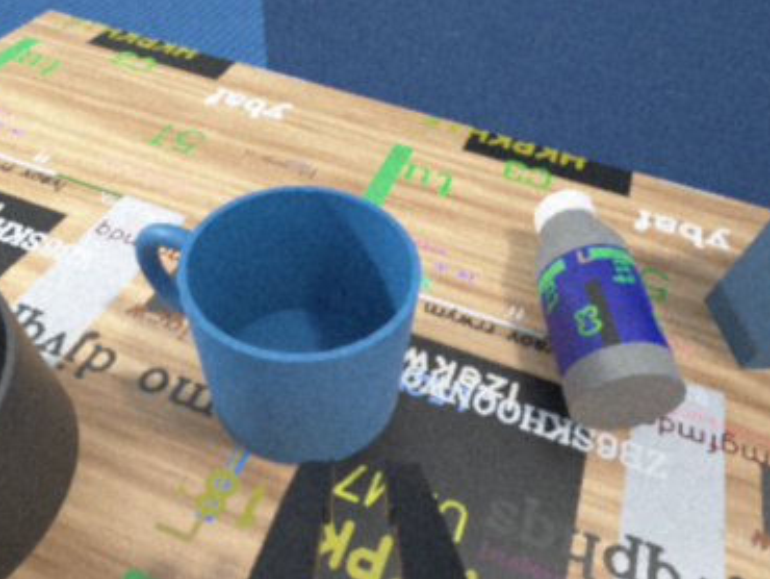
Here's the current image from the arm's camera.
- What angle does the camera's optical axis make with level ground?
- Around 48°
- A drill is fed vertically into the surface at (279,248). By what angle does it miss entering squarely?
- Around 90°
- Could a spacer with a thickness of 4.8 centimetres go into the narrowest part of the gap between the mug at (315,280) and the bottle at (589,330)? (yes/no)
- Yes
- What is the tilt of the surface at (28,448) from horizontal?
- Around 90°
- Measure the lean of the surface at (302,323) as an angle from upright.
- Around 90°
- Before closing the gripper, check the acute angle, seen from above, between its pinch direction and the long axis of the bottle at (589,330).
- Around 89°
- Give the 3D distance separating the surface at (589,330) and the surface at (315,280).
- Around 12.3 centimetres
